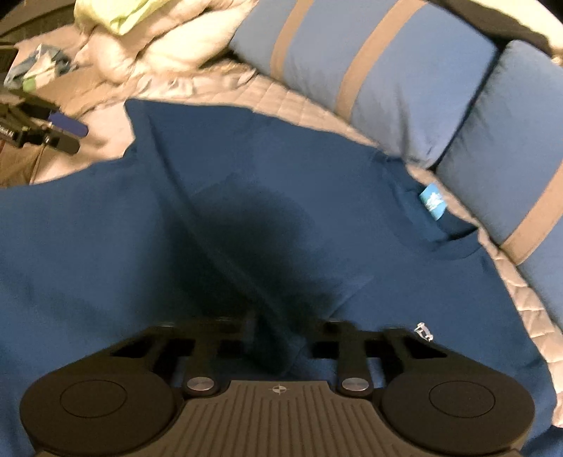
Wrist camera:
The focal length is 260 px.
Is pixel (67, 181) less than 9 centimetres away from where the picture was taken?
No

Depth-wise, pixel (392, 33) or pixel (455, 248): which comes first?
It's pixel (455, 248).

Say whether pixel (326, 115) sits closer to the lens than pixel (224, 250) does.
No

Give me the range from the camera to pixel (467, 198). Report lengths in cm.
I'd estimate 32.4 centimetres.

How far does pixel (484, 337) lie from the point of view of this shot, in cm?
I'd estimate 19.3 centimetres.

